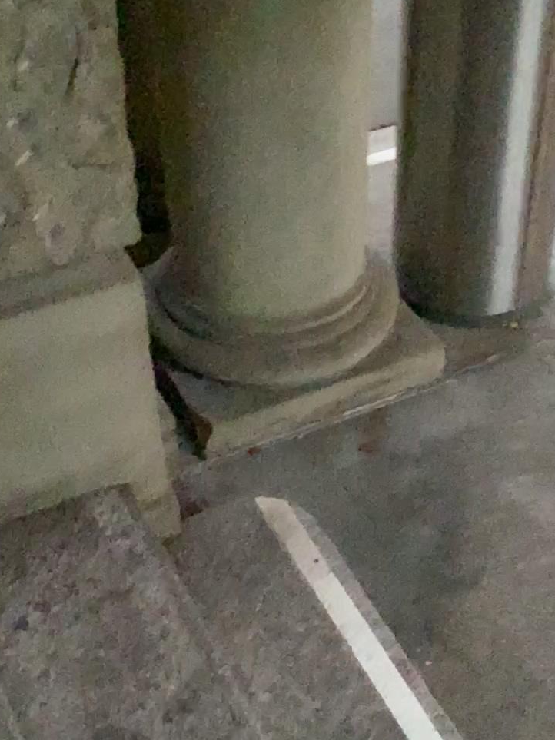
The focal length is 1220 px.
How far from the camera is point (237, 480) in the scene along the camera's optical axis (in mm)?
2457

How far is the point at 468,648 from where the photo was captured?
218 cm

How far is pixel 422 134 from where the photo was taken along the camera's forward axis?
8.32 ft

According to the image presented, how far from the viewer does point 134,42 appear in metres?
2.34

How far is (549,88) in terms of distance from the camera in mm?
2533

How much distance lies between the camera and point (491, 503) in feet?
8.00

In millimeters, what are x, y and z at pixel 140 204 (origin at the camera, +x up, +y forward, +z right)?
(331, 2423, -274)

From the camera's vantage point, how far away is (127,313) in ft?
6.12

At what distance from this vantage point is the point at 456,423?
2.62 metres

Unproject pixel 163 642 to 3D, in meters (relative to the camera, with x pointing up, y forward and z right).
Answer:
(-0.41, 1.83, -0.17)

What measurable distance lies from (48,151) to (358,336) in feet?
3.67

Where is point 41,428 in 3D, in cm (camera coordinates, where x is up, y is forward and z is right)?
(-9, 191, -37)

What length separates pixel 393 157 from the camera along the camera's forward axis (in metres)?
2.62
